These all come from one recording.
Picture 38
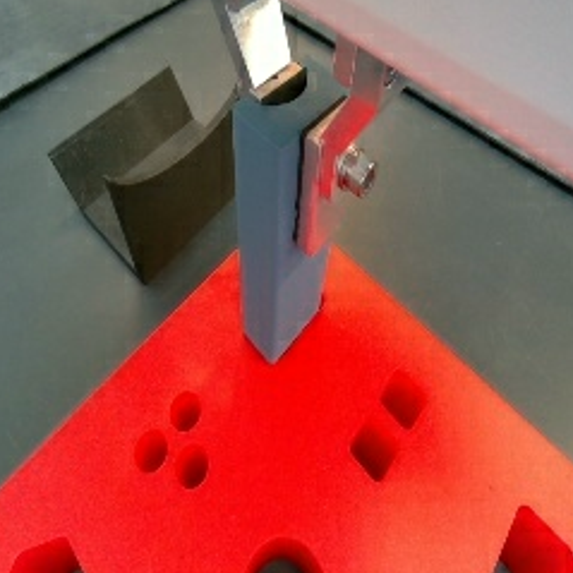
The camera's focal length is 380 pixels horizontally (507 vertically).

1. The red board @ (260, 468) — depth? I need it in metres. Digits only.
0.167
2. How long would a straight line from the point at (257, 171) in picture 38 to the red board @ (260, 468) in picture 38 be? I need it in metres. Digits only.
0.099
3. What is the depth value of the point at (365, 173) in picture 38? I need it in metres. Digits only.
0.117
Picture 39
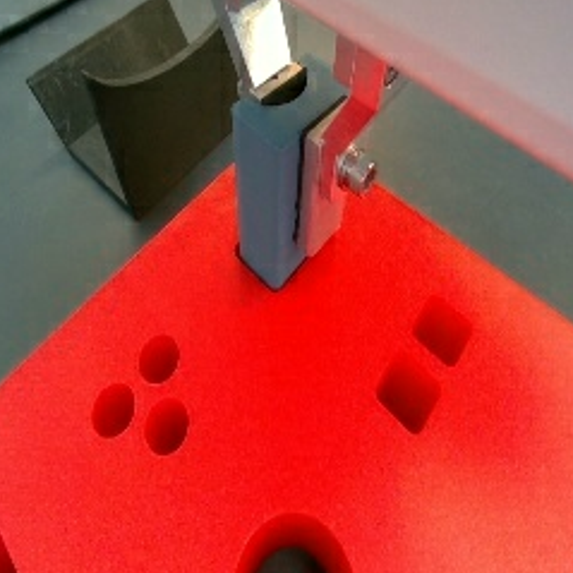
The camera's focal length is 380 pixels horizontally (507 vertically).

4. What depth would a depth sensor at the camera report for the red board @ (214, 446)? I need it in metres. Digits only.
0.123
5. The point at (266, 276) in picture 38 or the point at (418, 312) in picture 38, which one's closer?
point at (266, 276) in picture 38
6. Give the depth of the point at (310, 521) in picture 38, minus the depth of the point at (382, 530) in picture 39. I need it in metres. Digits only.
0.046
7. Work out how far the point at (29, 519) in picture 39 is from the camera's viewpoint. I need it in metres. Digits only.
0.114
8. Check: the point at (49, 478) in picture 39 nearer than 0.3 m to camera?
Yep
